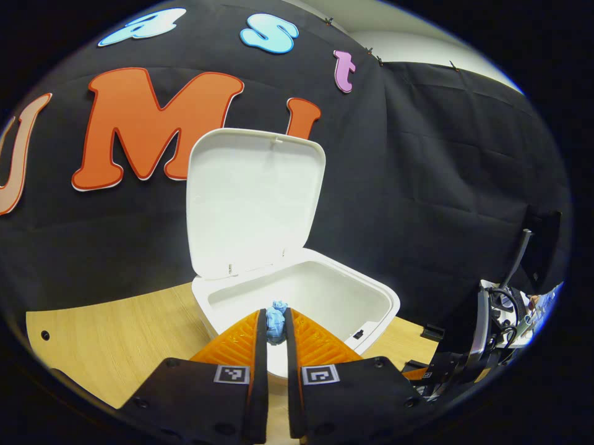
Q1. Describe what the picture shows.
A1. A gripper with orange fingers holds a small crumpled blue item at an open white box on a wooden surface, with large colourful letters on a black cloth behind it.

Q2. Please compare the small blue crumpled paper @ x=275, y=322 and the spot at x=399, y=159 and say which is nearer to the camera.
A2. the small blue crumpled paper @ x=275, y=322

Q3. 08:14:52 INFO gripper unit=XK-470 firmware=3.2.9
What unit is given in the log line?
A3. XK-470

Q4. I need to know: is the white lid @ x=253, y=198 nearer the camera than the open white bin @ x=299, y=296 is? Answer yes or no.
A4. yes

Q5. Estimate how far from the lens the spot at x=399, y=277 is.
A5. about 29.5 in

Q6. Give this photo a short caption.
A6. Gripper at an open white bin

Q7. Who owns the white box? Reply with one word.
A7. Unknown

